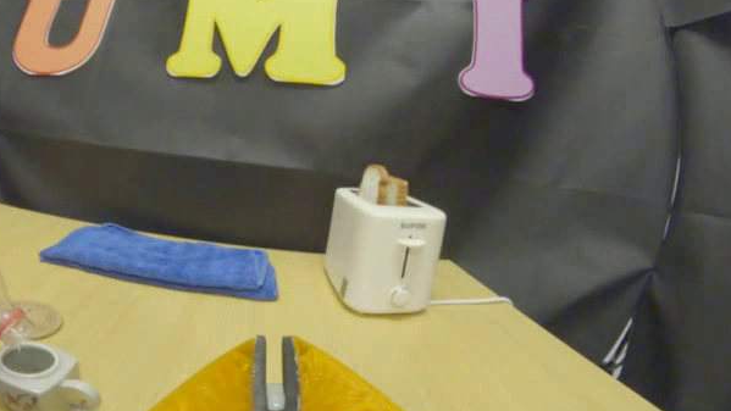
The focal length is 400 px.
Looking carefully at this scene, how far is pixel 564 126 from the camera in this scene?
0.674 metres

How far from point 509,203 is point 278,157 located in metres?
0.449

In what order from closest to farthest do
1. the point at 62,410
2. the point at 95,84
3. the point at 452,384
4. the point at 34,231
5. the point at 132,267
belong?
the point at 62,410 < the point at 452,384 < the point at 132,267 < the point at 34,231 < the point at 95,84

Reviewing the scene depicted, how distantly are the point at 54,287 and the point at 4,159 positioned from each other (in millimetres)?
558

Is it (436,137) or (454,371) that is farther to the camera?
(436,137)

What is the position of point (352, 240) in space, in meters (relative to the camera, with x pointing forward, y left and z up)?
(0.553, 0.018, -0.057)

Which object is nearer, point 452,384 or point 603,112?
point 452,384

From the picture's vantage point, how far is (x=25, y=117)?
62.3cm

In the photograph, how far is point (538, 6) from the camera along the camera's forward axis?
24.60 inches

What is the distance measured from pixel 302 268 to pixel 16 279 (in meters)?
0.472

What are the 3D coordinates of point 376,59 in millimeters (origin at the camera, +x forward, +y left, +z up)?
(680, -29, 301)

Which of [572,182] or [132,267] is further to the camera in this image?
[572,182]

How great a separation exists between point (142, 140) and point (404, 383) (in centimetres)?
66.2

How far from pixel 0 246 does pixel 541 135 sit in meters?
0.993

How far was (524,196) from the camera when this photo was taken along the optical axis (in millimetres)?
718

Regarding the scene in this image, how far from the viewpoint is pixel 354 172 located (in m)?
0.719

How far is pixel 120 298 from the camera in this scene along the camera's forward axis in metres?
0.432

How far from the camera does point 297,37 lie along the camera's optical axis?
67.4 cm

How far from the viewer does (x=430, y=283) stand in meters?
0.541

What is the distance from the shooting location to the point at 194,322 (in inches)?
16.89

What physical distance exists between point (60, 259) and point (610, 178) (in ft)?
3.243

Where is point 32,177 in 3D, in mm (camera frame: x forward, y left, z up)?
(655, 744, 52)

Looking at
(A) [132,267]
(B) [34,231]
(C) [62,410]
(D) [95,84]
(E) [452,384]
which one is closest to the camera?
(C) [62,410]
